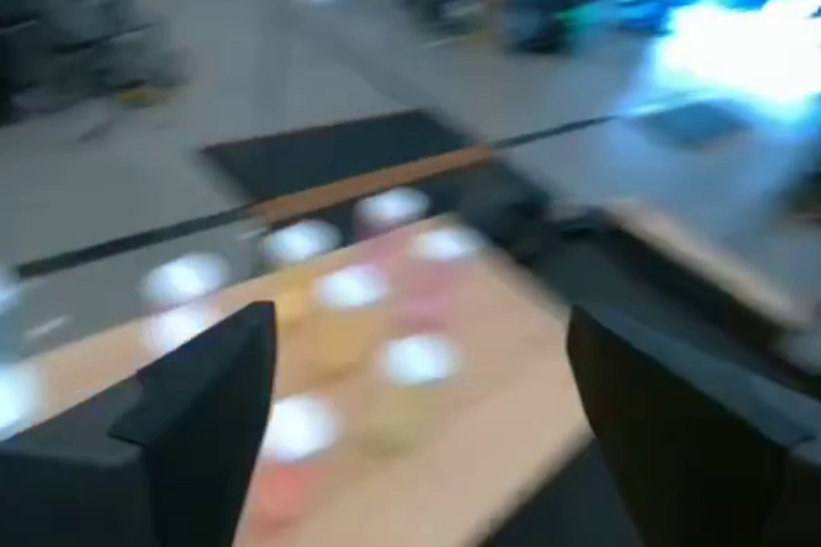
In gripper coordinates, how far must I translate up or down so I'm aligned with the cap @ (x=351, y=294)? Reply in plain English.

It's 102 mm down.

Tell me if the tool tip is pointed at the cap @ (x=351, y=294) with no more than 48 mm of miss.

no

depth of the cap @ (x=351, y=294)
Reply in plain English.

The depth is 356 mm.

